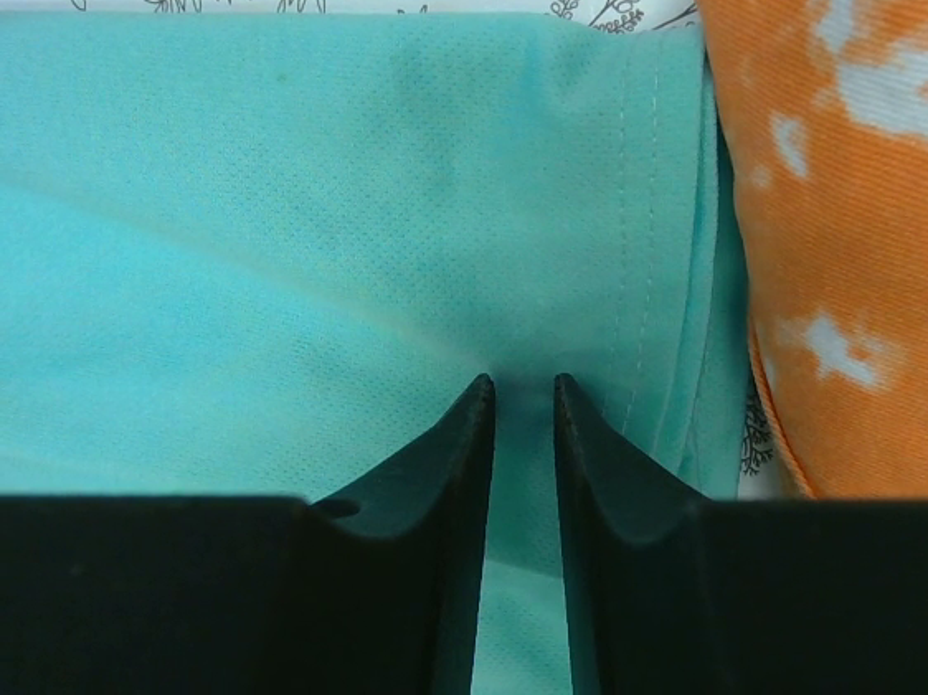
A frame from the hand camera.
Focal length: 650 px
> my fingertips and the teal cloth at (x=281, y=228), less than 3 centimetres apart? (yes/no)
No
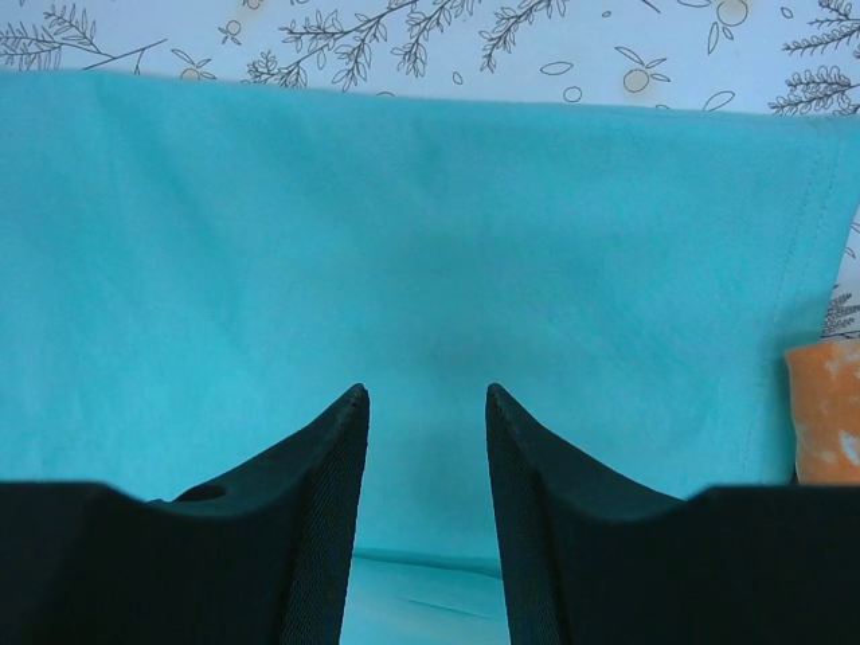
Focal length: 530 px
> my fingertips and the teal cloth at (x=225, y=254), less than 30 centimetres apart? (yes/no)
Yes
